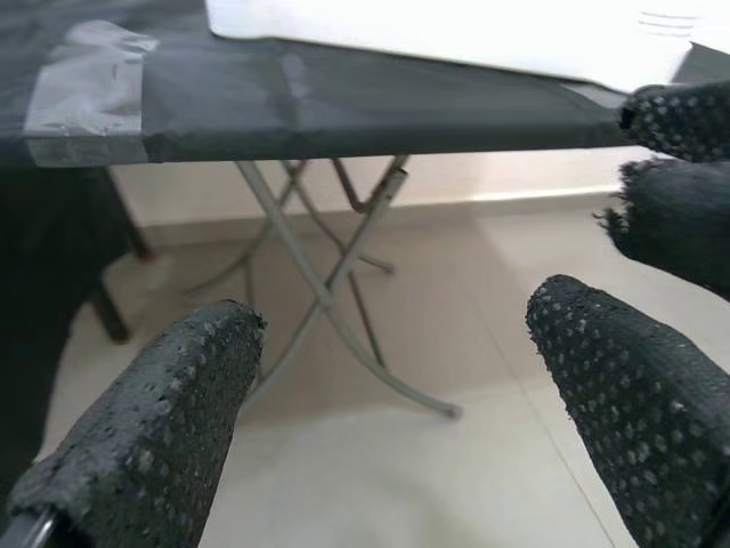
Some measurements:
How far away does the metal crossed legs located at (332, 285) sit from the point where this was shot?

The depth is 74.9cm.

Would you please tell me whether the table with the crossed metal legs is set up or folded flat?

Set up

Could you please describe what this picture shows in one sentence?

Dark, speckled gripper fingers are seen in front of a dark-covered table with crossed metal legs, standing on a pale tiled floor with a white object on top.

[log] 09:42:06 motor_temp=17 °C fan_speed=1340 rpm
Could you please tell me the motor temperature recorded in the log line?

The recorded motor temperature is 17 °C.

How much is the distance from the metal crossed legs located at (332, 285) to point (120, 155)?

It comes to 47.9cm.

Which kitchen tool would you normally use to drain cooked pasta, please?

A colander

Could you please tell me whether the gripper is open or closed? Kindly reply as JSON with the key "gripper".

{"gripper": "open"}

